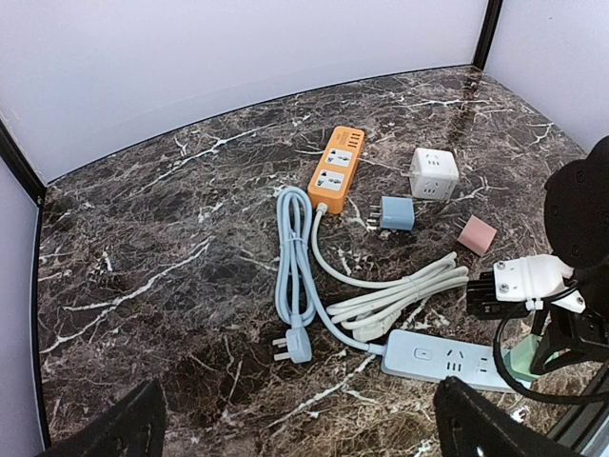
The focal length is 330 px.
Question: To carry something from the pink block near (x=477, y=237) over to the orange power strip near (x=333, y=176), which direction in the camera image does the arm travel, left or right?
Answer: left

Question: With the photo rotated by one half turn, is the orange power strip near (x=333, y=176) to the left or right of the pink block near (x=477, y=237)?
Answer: right

